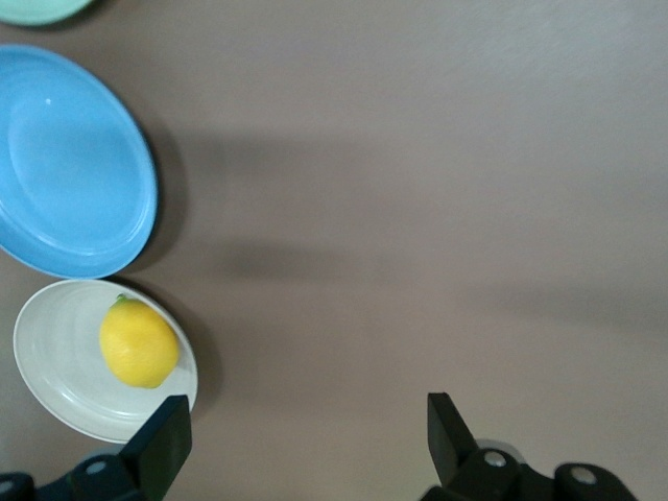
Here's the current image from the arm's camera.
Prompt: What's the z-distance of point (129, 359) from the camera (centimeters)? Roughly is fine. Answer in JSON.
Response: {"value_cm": 36}

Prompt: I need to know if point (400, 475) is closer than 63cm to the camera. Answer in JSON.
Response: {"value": true}

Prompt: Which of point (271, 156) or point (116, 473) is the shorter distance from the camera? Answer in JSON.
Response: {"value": "point (116, 473)"}

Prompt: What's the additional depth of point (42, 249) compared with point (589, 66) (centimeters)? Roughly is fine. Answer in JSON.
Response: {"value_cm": 12}

